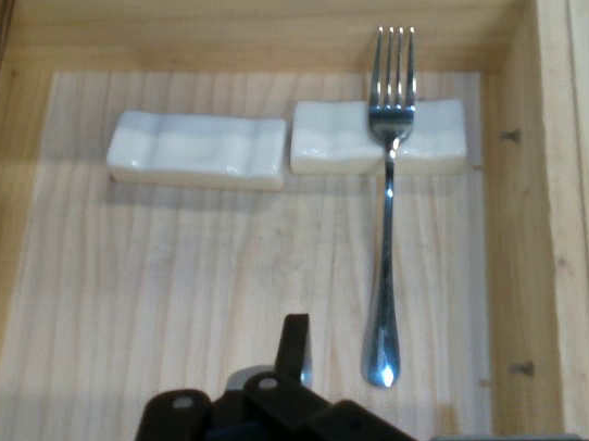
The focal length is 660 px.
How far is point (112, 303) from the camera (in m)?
0.384
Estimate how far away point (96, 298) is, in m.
0.386
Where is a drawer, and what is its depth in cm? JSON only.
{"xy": [130, 292], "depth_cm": 38.6}
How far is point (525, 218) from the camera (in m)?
0.331
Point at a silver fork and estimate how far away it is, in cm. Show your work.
Position in the image: (389, 118)
Edges: (375, 385), (395, 38)
Span in pixels = sqrt((395 - 375)^2 + (385 - 38)^2) = 348 px
True span: about 19.8 cm
Depth = focal length * true span / span in pixels = 660 * 19.8 / 348 = 37.6 cm
